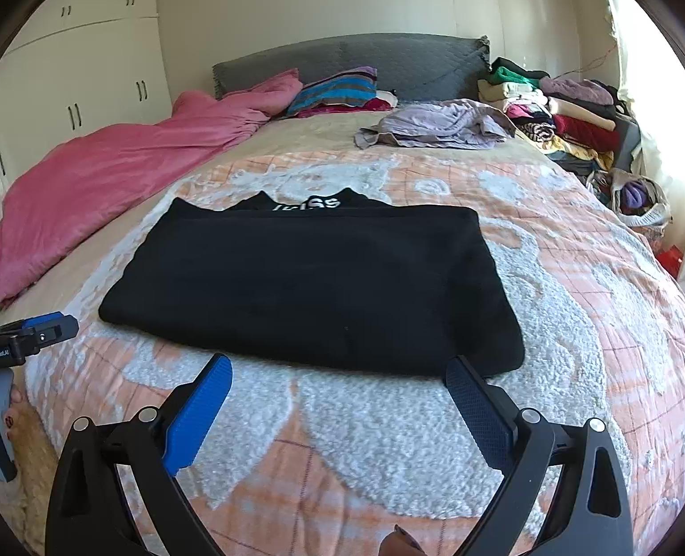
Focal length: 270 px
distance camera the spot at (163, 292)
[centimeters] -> 22.4 centimeters or so.
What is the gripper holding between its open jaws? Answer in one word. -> Nothing
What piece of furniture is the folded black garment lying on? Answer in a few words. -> a bed
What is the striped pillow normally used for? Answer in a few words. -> resting your head on
